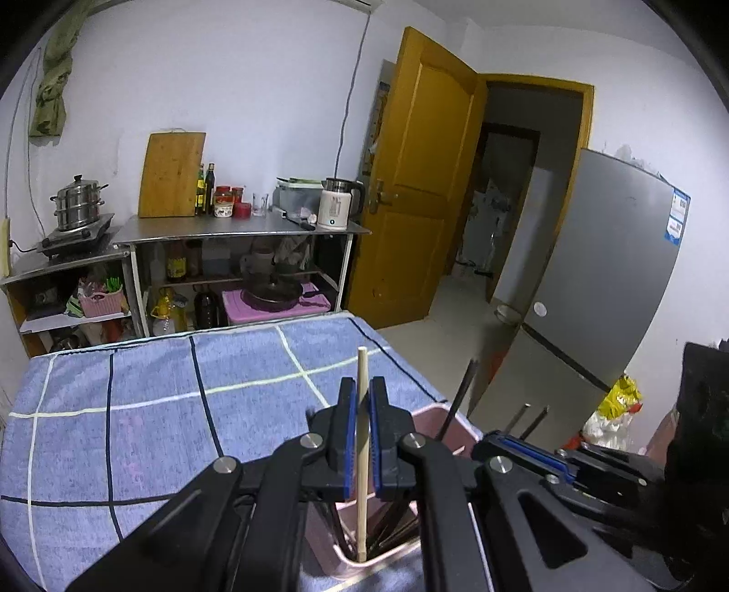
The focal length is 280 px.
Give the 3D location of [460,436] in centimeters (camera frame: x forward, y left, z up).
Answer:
(20.4, -8.2, -10.2)

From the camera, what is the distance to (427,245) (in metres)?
1.556

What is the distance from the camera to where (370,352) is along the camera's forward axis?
18.08 inches

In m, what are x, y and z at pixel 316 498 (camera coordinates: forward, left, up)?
(0.065, 0.012, -0.052)

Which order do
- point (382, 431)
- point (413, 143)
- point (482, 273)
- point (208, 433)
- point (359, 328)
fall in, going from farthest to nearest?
point (482, 273), point (413, 143), point (359, 328), point (208, 433), point (382, 431)

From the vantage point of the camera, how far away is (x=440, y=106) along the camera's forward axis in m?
1.105

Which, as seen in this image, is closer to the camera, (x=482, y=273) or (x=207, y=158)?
(x=207, y=158)

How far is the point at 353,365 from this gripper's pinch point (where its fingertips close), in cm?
29.7

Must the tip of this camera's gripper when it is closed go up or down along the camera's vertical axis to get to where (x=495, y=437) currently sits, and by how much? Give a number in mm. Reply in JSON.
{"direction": "down", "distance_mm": 47}

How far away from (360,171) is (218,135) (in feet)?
2.536

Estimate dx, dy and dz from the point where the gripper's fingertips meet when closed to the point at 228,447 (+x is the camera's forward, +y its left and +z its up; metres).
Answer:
(0.123, 0.142, -0.111)

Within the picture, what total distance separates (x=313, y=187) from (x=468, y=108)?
3.365 feet

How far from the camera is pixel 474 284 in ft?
9.779

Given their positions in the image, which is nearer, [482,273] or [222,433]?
[222,433]

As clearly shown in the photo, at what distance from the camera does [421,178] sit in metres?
1.289

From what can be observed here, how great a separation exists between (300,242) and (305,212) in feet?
0.484

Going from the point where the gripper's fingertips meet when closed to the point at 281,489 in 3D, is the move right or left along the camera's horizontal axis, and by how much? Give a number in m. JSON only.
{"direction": "left", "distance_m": 0.019}

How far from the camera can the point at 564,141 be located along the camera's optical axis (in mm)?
1565

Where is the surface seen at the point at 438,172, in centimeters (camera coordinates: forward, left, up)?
(132.6, -41.8, 74.8)

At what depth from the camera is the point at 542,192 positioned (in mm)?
1902

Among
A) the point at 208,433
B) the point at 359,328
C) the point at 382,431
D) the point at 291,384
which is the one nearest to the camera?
the point at 382,431

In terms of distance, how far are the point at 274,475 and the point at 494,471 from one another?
0.060 m

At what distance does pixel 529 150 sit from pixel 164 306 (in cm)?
321.5

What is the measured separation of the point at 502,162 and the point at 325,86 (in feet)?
7.409

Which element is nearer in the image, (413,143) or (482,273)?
(413,143)

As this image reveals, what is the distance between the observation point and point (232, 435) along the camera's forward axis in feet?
0.887

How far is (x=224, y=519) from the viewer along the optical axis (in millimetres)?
48
